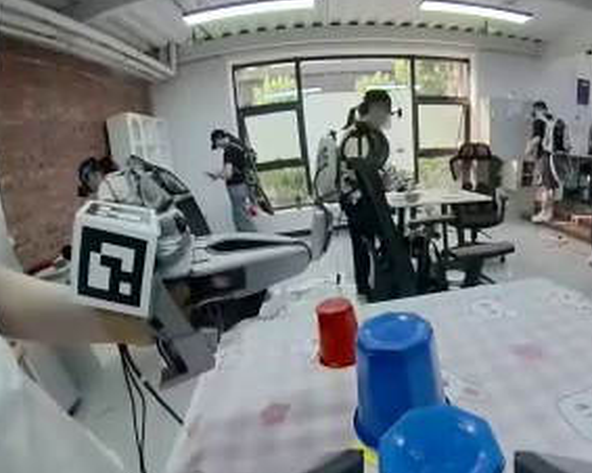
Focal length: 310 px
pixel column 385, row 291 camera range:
121.2 centimeters
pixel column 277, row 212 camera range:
490.0 centimeters
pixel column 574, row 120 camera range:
388.7 centimeters
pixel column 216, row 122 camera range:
477.2 centimeters
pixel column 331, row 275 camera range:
319.5 centimeters
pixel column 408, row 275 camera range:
106.2 centimeters
